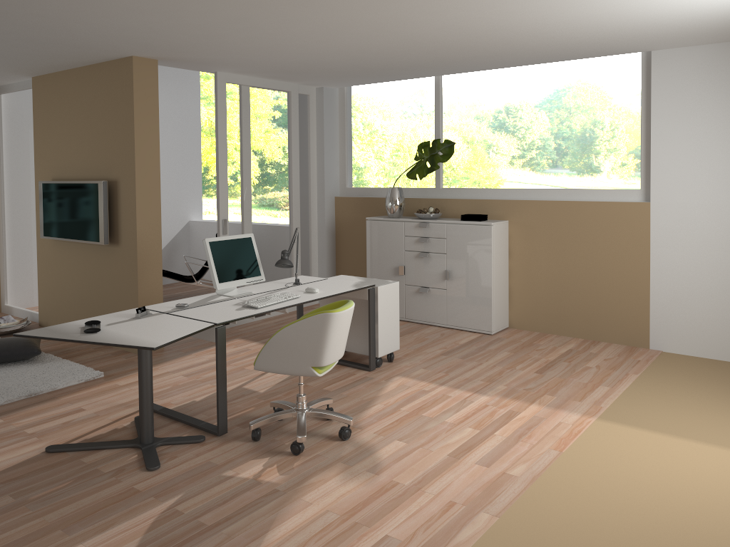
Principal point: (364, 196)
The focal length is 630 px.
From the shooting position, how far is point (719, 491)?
10.1 feet

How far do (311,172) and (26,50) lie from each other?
10.9ft

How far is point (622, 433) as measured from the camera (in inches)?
149

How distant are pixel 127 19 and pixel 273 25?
0.97 meters

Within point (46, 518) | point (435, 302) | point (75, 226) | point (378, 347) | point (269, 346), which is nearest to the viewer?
point (46, 518)

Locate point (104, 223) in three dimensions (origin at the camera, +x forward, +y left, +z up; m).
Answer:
(5.61, 2.33, -0.24)

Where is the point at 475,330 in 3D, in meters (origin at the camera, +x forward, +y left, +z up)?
(6.18, -1.08, -1.33)

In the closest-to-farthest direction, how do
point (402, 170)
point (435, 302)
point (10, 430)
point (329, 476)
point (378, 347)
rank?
point (329, 476) → point (10, 430) → point (378, 347) → point (435, 302) → point (402, 170)

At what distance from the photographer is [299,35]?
15.5 feet

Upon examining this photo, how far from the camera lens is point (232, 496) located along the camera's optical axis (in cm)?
309

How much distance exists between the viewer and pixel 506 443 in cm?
366

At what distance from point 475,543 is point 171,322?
2.11m

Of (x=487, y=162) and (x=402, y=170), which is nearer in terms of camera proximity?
(x=487, y=162)

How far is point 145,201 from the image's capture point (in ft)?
18.3

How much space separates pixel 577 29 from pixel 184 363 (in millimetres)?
4106

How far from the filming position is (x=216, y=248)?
15.0 feet

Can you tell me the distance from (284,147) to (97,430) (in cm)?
388

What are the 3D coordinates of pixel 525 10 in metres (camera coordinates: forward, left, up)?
(4.05, -1.03, 1.20)

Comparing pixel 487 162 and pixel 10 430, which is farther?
pixel 487 162

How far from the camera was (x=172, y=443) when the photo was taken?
3675mm

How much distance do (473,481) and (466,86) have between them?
439 centimetres

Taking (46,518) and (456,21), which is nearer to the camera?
(46,518)

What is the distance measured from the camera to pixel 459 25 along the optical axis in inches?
176
